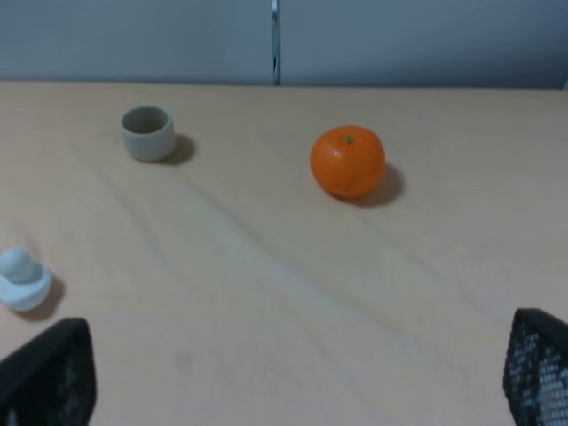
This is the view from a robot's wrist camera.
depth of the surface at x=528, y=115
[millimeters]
approx. 643 mm

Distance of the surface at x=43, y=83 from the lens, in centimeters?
approx. 67.6 cm

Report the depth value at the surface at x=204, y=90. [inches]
approx. 26.4 in

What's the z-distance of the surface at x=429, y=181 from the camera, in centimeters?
approx. 56.8 cm

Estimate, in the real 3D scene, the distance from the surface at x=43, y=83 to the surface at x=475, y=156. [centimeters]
approx. 52.2 cm

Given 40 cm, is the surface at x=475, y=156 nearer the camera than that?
no

